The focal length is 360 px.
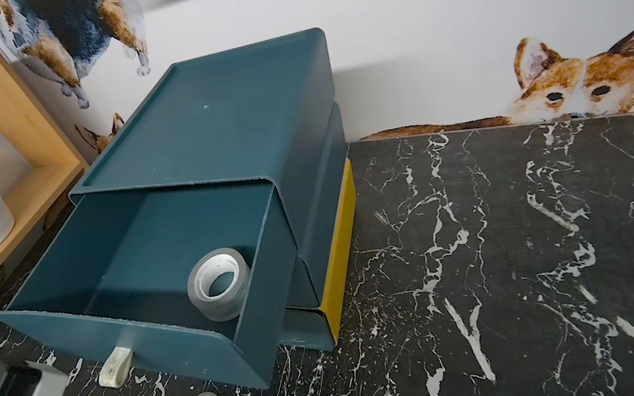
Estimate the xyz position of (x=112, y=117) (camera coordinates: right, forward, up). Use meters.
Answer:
(-0.441, 0.716, 0.161)

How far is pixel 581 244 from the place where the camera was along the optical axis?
1.294 ft

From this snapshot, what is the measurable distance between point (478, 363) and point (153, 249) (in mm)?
308

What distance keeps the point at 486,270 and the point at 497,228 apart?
0.06 meters

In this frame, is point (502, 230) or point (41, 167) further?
point (41, 167)

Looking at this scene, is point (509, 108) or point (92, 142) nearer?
point (509, 108)

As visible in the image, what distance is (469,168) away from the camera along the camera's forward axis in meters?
0.50

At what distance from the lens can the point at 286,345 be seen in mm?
382

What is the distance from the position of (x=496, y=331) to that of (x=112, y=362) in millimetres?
328

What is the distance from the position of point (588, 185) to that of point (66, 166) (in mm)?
842

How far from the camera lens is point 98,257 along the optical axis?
11.59 inches

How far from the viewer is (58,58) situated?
638mm

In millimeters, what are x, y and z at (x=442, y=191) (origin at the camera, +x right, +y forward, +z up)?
(154, 483, 6)

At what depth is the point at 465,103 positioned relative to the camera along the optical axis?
0.56 metres

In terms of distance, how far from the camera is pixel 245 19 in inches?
21.04

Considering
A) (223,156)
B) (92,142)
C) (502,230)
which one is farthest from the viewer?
(92,142)

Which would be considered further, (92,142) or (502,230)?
(92,142)

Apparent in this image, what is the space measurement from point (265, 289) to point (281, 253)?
1.22 inches

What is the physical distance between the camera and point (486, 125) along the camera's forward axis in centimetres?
57.4

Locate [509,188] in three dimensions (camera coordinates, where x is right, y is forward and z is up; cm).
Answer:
(22.3, 46.2, 0.8)

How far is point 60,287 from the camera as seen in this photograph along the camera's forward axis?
26.0 centimetres

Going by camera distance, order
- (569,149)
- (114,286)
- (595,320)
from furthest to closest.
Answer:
1. (569,149)
2. (595,320)
3. (114,286)

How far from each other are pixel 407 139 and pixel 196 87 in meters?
0.34
